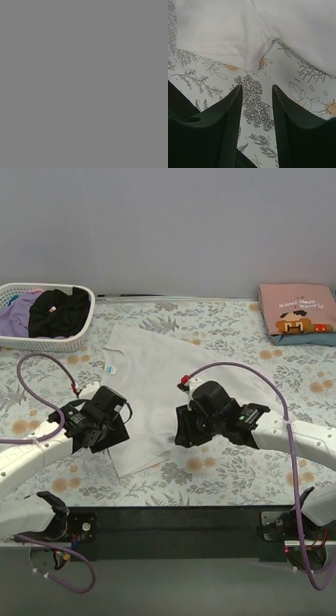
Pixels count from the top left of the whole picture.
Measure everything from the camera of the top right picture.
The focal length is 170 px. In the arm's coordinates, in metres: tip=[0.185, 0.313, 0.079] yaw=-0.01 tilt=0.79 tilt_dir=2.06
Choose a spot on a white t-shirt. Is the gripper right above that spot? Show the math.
White t-shirt: at (314, 9)
Spot straight below the gripper: (280, 73)
Offset right in the image ≈ 0.035 m
Offset up in the image ≈ 0.072 m
Image right, in the arm's axes = (cos(yaw), sin(yaw)) = (cos(-0.01), sin(-0.01)) = (1.000, -0.010)
Image up, in the arm's axes = (-sin(yaw), cos(yaw)) = (0.010, 1.000)
Move = offset right · image right + offset up · image up = 0.035 · (1.000, -0.010) + 0.072 · (0.010, 1.000) = (0.036, 0.072) m
New position = tip + move = (0.185, 0.313) + (0.036, 0.072) = (0.221, 0.385) m
Distance to move = √(0.036² + 0.072²) = 0.080 m
Lined up (within 0.02 m)? 0.080 ≥ 0.02, so no
